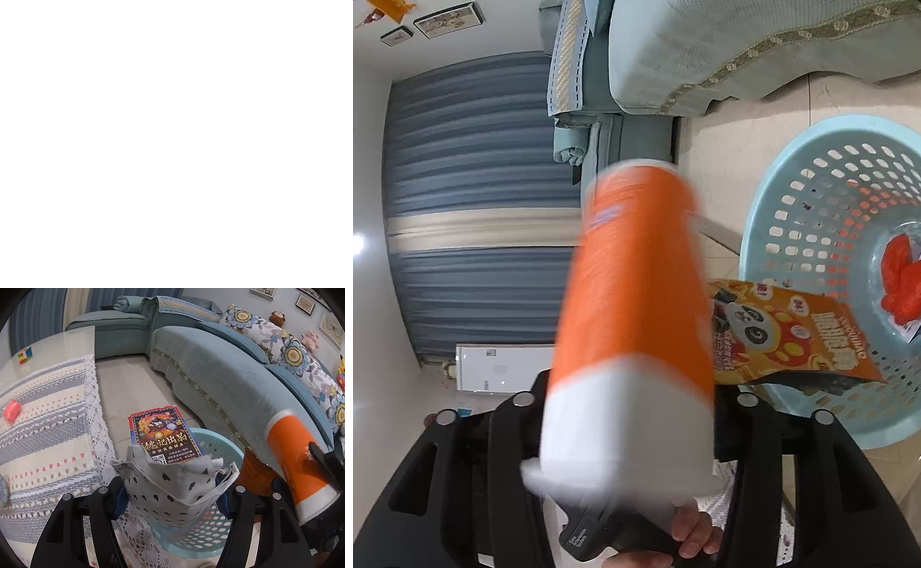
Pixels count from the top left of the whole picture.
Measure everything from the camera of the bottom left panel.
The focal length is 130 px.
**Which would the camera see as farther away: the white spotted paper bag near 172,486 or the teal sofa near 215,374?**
teal sofa

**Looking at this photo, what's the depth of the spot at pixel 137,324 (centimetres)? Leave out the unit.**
81.4

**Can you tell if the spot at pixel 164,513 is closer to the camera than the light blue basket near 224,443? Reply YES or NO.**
YES

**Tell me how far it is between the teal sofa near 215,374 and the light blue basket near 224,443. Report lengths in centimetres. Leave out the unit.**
38.2

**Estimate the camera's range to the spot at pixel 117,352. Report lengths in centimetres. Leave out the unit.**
96.9

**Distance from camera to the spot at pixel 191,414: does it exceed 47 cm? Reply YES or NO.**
YES

